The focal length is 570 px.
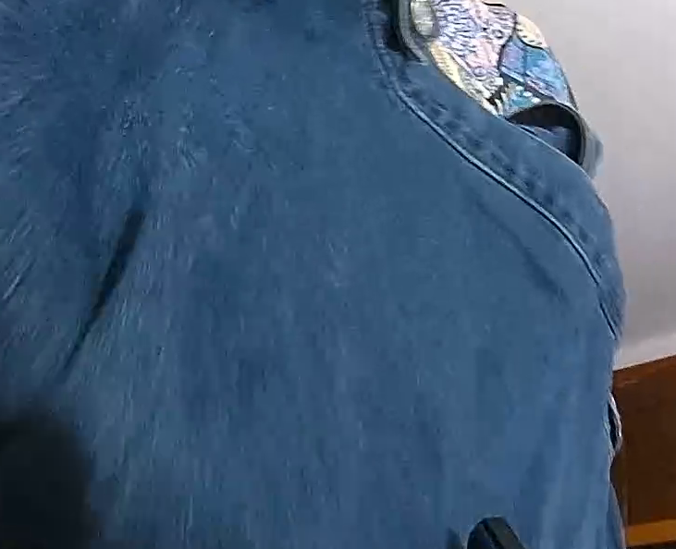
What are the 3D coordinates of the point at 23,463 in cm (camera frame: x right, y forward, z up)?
(-4.8, 7.3, -2.7)

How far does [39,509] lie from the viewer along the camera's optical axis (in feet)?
0.239

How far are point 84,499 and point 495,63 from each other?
566mm

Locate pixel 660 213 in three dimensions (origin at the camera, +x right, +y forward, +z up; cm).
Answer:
(102.9, 161.3, 23.9)

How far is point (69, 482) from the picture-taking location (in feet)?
0.245

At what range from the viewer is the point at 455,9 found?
1.730 ft

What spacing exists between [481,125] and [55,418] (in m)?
0.172

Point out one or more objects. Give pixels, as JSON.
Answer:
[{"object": "denim jacket", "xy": [225, 267]}]

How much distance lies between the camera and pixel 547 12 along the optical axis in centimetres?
125.9

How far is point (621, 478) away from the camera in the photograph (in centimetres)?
174.3

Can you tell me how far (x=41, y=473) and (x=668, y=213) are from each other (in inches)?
74.87

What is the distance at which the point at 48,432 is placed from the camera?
0.245 feet

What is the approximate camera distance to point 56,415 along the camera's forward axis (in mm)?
75

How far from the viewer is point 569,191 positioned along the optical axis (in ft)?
0.708
